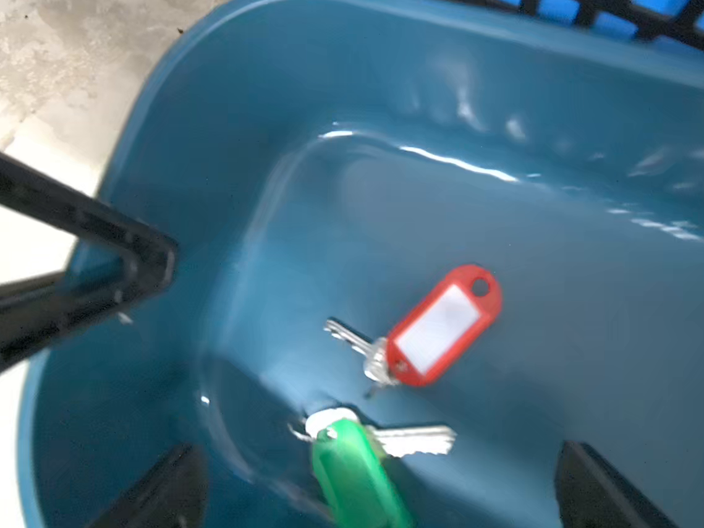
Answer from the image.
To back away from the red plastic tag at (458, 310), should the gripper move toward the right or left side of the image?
left

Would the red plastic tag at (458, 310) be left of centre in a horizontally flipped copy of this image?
yes

